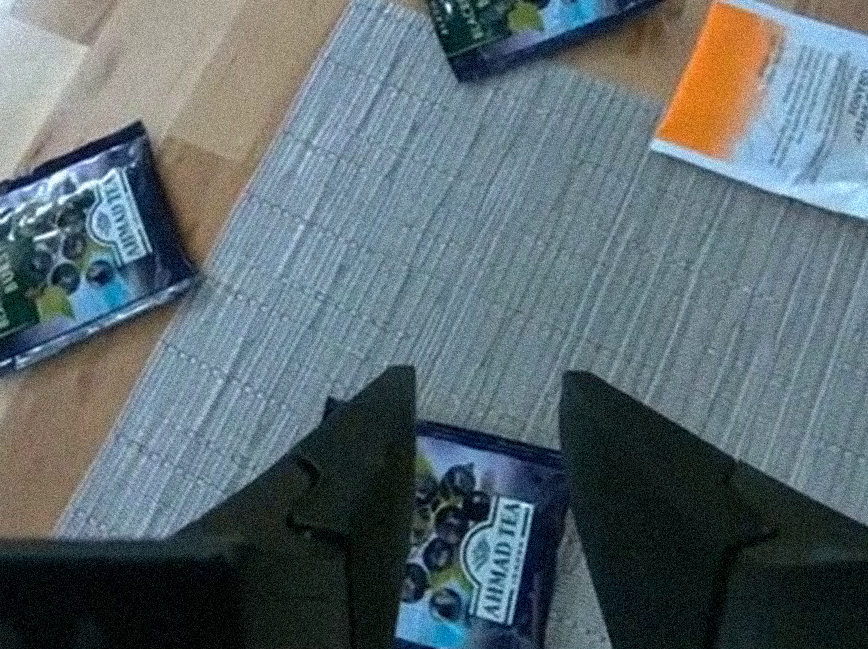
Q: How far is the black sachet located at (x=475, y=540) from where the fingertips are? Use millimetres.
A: 99 mm
